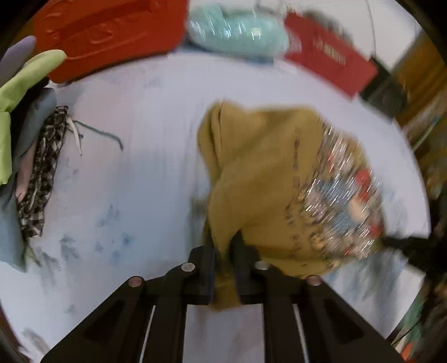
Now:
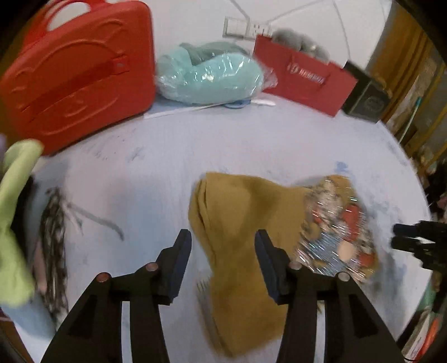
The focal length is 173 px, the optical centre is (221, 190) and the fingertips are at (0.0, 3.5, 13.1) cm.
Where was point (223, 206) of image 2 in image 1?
[236, 126]
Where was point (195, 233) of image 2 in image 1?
[201, 150]
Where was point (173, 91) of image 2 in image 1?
[201, 35]
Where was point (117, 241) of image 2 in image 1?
[117, 152]
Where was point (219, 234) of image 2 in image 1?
[228, 150]
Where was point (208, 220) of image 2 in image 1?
[219, 137]
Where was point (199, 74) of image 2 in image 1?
[228, 26]
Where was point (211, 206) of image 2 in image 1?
[224, 125]
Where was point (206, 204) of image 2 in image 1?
[219, 122]
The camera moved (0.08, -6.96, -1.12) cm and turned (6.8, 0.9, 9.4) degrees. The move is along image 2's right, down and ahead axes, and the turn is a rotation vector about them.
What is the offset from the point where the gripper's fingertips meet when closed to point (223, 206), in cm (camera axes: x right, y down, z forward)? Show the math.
Same point in image 1: (236, 126)
Lens distortion: small
With the camera's turn undone = (236, 126) rotated by (-6.8, -0.9, -9.4) degrees = (224, 147)
Disparity in y = 147 - 206 = -59 px
Pixels from centre = 147 - 190 = -43 px
Depth = (focal length × move down - pixels from centre × move ahead) / disparity = (173 × (-6.96) - (-43) × (-1.12)) / (-59) = (-1204.08 - 48.16) / (-59) = -1252.24 / (-59) = 21.2 cm
Right of the camera ≈ 0.1 cm
Down from the camera ≈ 1.9 cm
From the fingertips = (right, down, depth) - fingertips = (0.1, 1.9, 21.2) - (0.0, 3.5, 13.1) = (0.1, -1.6, 8.1) cm
Would the fingertips close on that exact spot? no
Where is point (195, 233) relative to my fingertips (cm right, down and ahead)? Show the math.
Same point in image 1: (201, 150)
Lens distortion: small
With the camera's turn undone = (201, 150) rotated by (-6.8, -0.9, -9.4) degrees = (194, 175)
Disparity in y = 175 - 233 = -58 px
Pixels from centre = 175 - 190 = -15 px
Depth = (focal length × move down - pixels from centre × move ahead) / disparity = (173 × (-6.96) - (-15) × (-1.12)) / (-58) = (-1204.08 - 16.8) / (-58) = -1220.88 / (-58) = 21.0 cm
Right of the camera ≈ -3.2 cm
Down from the camera ≈ 5.4 cm
From the fingertips = (right, down, depth) - fingertips = (-3.2, 5.4, 21.0) - (0.0, 3.5, 13.1) = (-3.2, 1.9, 7.9) cm
Would the fingertips close on that exact spot? no
